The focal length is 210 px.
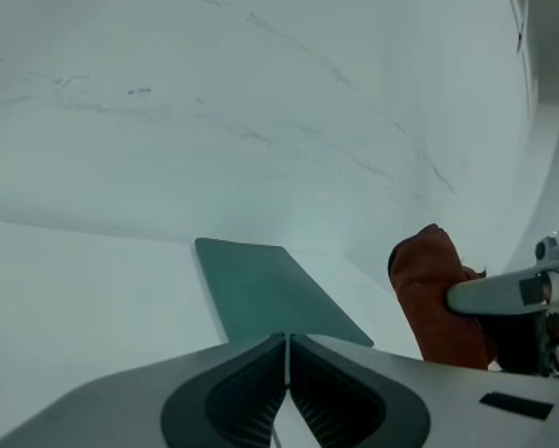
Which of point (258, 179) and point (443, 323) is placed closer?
point (443, 323)

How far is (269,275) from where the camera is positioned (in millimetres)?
288

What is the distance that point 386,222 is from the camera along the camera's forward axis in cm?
53.1

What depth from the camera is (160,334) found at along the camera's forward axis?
154 millimetres

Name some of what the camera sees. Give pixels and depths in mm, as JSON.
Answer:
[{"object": "notebook", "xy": [272, 290], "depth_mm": 257}]

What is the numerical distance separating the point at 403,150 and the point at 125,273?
1.835 ft

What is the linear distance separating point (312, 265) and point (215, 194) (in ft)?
0.699

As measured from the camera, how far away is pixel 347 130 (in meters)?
0.353

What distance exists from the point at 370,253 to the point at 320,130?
37.5 centimetres

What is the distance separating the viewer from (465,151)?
0.622 metres

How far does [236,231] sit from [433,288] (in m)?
0.271

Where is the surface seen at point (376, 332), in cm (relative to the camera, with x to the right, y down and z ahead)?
(13.8, 15.4, 26.8)

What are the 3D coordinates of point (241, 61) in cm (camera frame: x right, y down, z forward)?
(-5.0, -20.6, 23.6)

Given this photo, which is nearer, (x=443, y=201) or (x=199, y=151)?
(x=199, y=151)

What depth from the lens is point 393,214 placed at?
0.531m

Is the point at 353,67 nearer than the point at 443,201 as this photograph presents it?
Yes

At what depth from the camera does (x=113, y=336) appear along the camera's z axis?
5.22 inches

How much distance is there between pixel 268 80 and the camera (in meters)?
0.261
